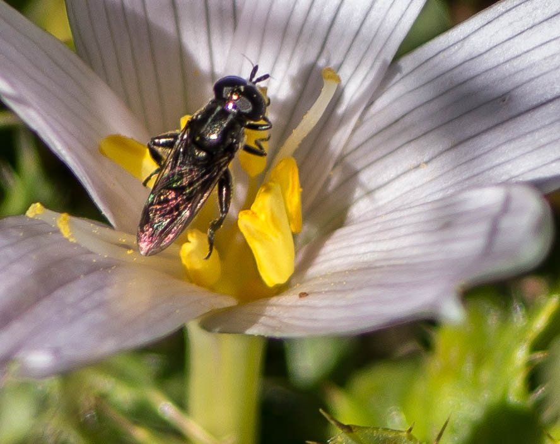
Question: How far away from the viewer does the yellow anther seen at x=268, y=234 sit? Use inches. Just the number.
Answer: 1.9

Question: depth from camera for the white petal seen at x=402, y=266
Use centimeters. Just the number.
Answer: 4.3

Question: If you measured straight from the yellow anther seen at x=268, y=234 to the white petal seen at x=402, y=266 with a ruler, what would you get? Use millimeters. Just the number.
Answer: 7

